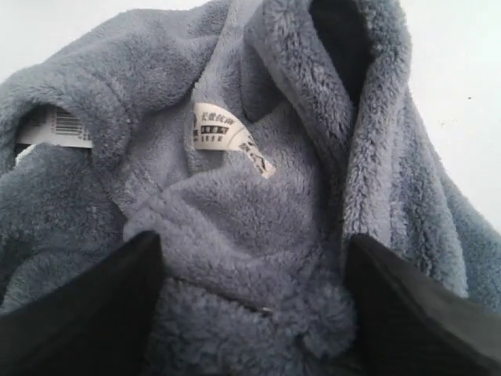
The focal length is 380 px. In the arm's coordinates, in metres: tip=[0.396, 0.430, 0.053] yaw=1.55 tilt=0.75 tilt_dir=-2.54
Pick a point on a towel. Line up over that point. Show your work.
Towel: at (256, 129)
Spot straight below the gripper: (254, 280)
Offset right in the picture ~ -0.014 m
Offset up in the picture ~ 0.061 m
Picture right, in the arm's axes = (cos(yaw), sin(yaw)) = (cos(1.55), sin(1.55)) = (0.021, 1.000)
Picture up, in the arm's axes = (-sin(yaw), cos(yaw)) = (-1.000, 0.021)
Move = offset right * picture right + offset up * picture up = -0.014 * (0.021, 1.000) + 0.061 * (-1.000, 0.021) = (-0.061, -0.013) m
New position = tip + move = (0.396, 0.430) + (-0.061, -0.013) = (0.335, 0.417) m
Distance to move = sqrt((-0.061)**2 + (-0.013)**2) = 0.062 m
Lined up before moving (within 0.02 m)? 0.062 >= 0.02, so no
